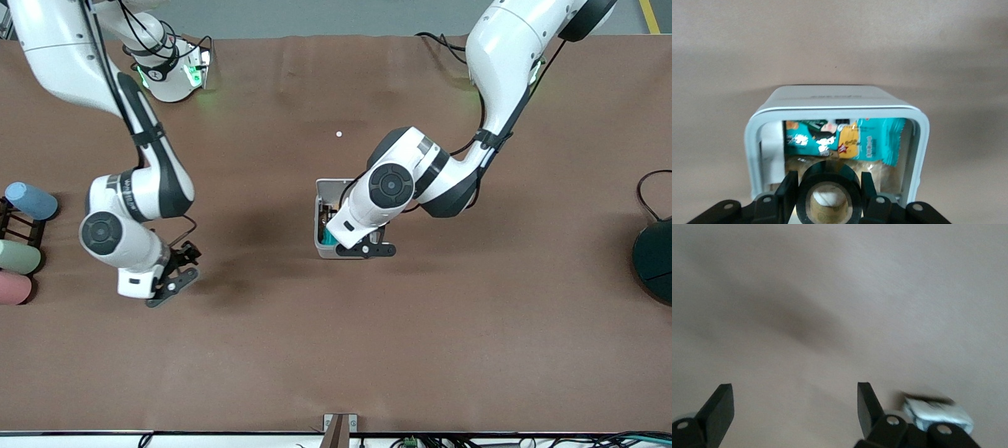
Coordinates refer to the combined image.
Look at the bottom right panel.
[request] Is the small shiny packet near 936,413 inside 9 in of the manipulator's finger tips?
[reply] Yep
